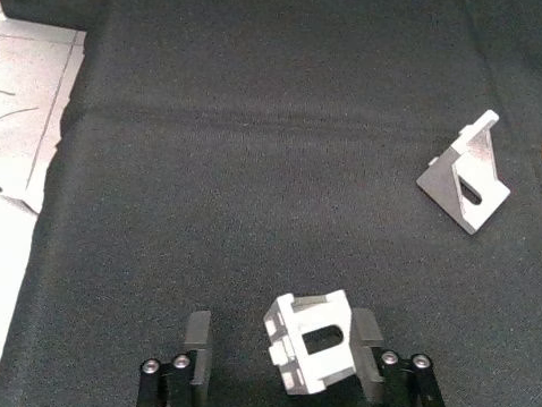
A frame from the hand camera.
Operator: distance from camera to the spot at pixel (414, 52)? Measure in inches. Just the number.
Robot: 11.4
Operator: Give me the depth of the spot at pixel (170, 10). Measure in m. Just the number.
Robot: 0.269
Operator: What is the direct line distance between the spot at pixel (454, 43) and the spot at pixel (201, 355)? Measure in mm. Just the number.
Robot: 263
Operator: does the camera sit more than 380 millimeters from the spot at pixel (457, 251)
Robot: no
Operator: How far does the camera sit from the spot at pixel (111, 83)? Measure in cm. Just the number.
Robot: 24.1
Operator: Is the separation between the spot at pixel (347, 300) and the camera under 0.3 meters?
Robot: yes
